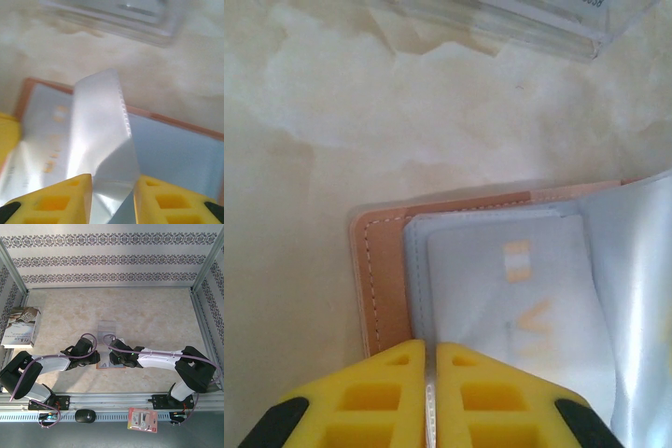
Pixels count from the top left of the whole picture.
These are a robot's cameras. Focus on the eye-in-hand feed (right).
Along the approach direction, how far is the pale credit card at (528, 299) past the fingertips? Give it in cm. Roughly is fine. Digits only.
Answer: 2
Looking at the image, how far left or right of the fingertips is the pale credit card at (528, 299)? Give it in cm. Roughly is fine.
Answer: right by 3
